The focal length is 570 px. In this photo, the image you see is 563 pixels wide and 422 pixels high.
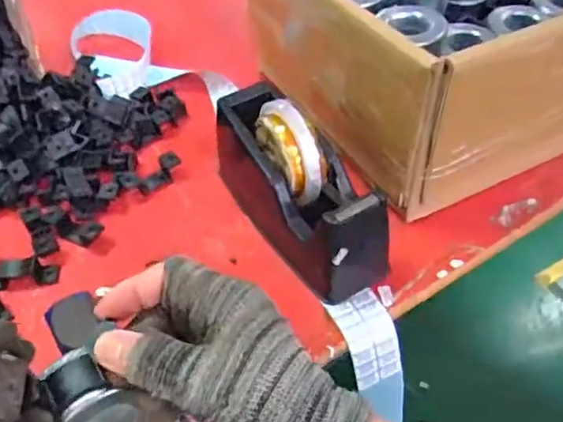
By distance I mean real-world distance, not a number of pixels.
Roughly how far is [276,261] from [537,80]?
0.863 ft

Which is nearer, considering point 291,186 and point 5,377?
point 5,377

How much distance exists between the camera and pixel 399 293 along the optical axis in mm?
484

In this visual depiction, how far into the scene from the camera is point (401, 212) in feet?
1.74

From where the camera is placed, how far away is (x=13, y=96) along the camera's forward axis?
0.60 metres

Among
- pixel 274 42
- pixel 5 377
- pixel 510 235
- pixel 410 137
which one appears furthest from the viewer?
pixel 274 42

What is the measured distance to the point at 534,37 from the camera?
1.394 feet

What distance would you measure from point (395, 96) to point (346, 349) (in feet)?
0.68

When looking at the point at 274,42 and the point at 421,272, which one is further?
the point at 274,42

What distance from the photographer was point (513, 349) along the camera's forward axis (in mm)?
1438

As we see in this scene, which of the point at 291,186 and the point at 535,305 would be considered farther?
the point at 535,305

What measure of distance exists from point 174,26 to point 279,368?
722 mm

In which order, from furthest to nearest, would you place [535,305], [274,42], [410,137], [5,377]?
[535,305] > [274,42] > [410,137] > [5,377]

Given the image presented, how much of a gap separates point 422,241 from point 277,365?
1.012ft

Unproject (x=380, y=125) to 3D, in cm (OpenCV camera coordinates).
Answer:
(8.4, -7.3, 48.7)

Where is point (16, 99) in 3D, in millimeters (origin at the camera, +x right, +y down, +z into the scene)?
(-281, -117, 597)

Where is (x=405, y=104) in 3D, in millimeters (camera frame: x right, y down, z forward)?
(96, -83, 446)

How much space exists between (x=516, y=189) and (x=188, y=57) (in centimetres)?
50.6

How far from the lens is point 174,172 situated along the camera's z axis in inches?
23.70

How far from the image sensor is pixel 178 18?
34.07 inches

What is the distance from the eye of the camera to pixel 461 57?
1.334 feet

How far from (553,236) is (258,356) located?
4.798ft

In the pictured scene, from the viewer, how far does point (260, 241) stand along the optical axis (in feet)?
1.73
